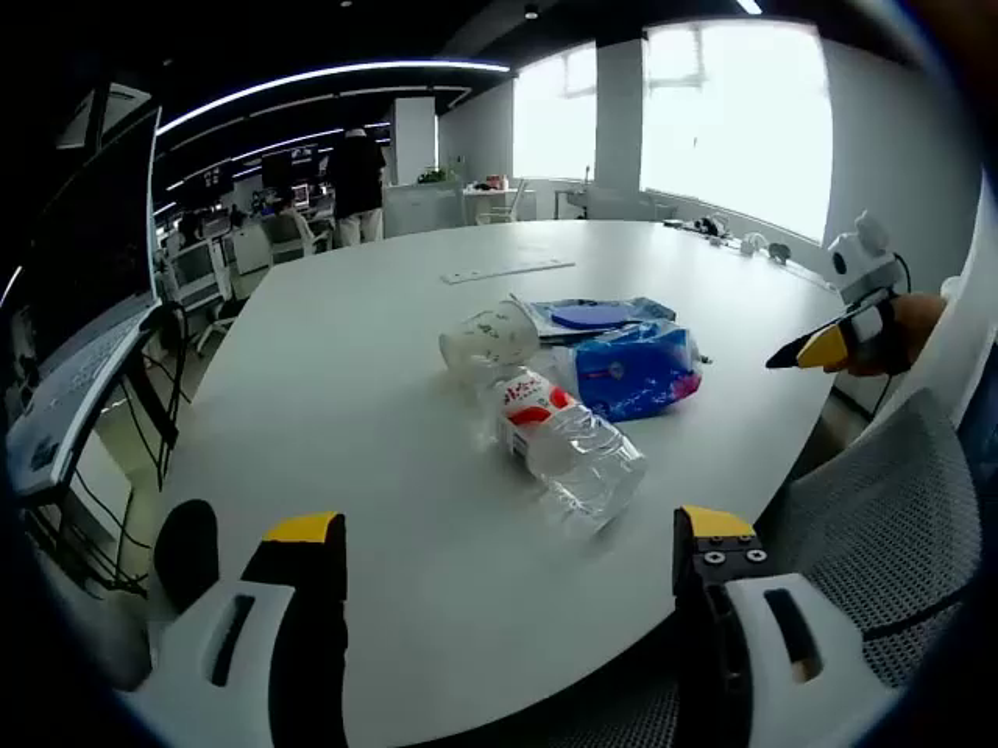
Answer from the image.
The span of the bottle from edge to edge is 6 cm.
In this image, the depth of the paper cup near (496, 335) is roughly 31 cm.
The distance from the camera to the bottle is 20 cm.
